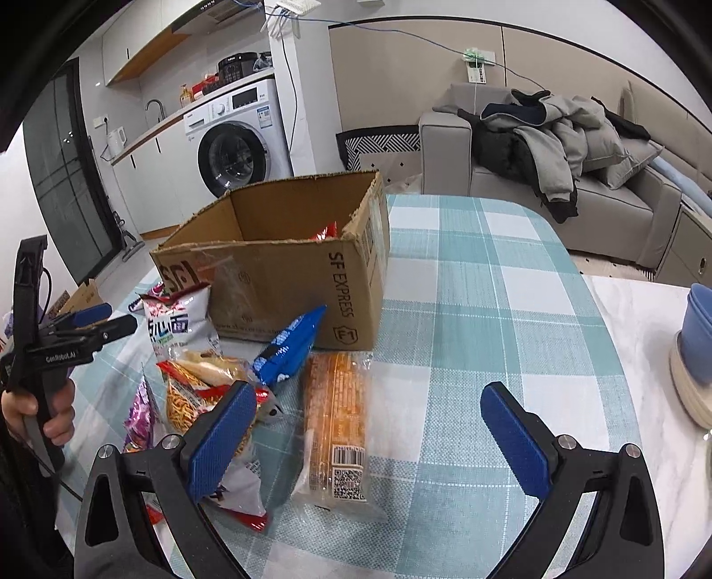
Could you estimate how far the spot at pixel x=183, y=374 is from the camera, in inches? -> 5.5 in
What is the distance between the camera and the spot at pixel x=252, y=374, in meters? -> 0.145 m
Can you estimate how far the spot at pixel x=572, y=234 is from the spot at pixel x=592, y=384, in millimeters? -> 1099 mm
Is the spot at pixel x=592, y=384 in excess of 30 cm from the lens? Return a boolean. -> false
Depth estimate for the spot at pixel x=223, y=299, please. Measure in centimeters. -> 20.1 cm
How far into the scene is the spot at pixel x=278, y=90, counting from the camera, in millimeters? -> 915 mm
